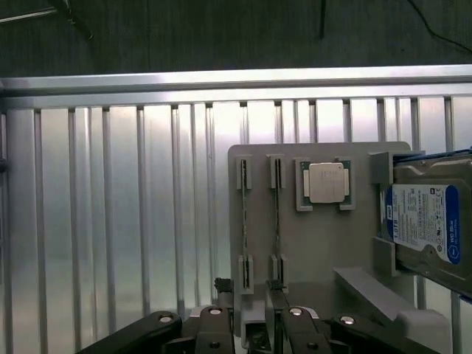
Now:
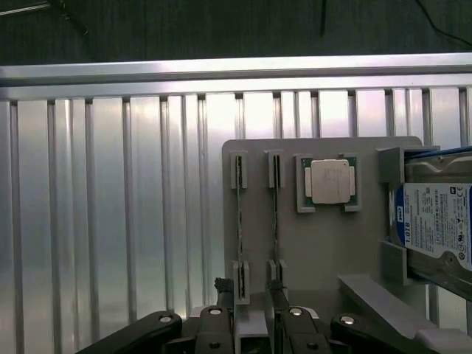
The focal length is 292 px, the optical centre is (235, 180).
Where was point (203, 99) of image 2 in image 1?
[211, 107]
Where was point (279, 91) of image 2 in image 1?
[280, 100]
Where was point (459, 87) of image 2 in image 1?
[445, 96]
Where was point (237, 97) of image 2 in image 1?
[241, 105]
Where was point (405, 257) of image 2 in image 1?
[394, 251]
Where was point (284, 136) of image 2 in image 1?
[284, 141]
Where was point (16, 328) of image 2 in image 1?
[40, 316]
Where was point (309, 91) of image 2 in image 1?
[307, 100]
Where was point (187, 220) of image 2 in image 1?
[196, 217]
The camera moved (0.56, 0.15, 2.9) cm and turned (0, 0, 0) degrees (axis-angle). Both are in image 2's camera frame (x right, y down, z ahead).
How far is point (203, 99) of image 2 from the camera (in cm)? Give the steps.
Same point in image 1: (211, 107)
Lens distortion: small
With the camera's turn undone = (211, 107) rotated by (0, 0, 0) degrees = (211, 107)
Shift in x = 211 - 203 = 8 px, too small to triangulate
Estimated depth ~ 31.1 cm
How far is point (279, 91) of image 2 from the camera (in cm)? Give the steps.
Same point in image 1: (280, 100)
Lens distortion: small
With the camera's turn undone = (280, 100) rotated by (0, 0, 0) degrees = (280, 100)
Shift in y = 100 - 91 = 9 px, too small to triangulate
Estimated depth ~ 30.8 cm
